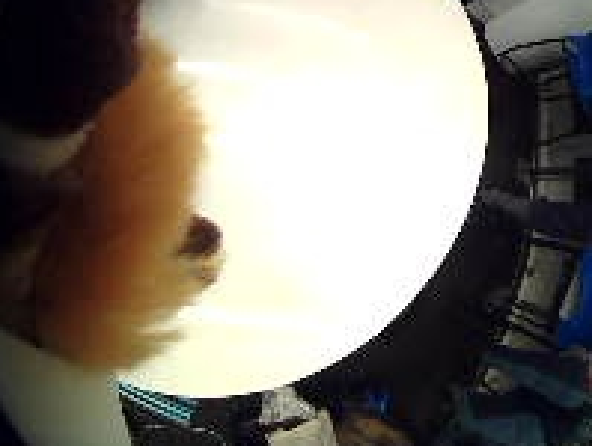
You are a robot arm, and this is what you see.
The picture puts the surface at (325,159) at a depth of 26cm.
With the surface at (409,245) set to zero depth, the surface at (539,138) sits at 97cm.
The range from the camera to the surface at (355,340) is 30cm.
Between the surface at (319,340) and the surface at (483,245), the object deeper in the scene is the surface at (483,245).
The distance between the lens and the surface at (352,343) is 30cm.
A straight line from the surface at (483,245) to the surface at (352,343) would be 152cm long.
